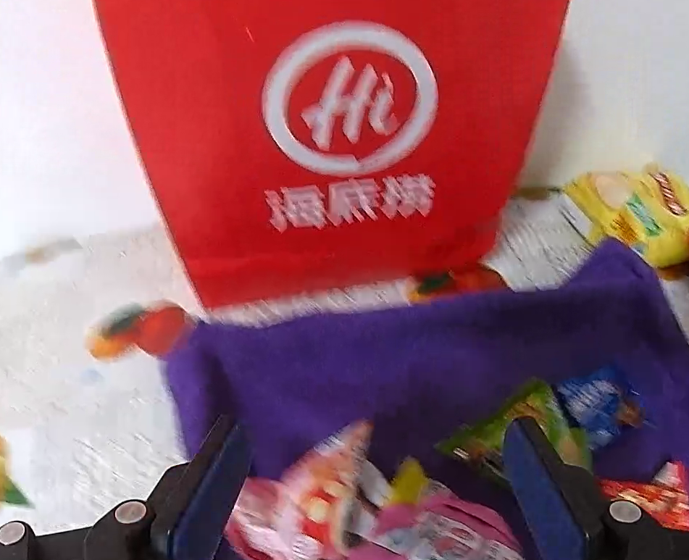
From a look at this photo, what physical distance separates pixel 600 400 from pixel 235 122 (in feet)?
0.859

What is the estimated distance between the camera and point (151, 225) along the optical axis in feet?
1.246

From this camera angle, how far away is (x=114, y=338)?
0.298m

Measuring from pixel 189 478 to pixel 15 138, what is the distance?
1.166 feet

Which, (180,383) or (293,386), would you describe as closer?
(180,383)

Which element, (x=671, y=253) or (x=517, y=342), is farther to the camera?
(x=671, y=253)

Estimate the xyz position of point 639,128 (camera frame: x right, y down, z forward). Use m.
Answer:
(0.309, -0.168, 0.379)

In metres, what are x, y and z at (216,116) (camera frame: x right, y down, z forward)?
(-0.062, -0.078, 0.197)

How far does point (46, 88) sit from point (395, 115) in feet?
0.879

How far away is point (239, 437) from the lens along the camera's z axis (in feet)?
0.324

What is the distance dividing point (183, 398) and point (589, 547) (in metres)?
0.218

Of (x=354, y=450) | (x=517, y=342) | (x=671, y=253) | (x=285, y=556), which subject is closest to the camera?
(x=285, y=556)

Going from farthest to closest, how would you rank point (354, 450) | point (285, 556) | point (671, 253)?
point (671, 253) > point (354, 450) > point (285, 556)

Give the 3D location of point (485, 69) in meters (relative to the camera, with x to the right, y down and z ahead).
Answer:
(0.068, -0.106, 0.196)

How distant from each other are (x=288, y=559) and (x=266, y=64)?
8.58 inches

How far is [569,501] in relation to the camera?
67 millimetres

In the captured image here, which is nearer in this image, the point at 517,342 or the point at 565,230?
the point at 517,342

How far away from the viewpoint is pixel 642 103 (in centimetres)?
35.4

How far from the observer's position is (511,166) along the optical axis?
0.252 m

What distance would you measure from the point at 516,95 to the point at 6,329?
1.361ft

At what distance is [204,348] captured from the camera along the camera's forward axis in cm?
25.0

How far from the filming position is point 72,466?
228mm

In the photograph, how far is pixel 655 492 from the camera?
0.611 feet
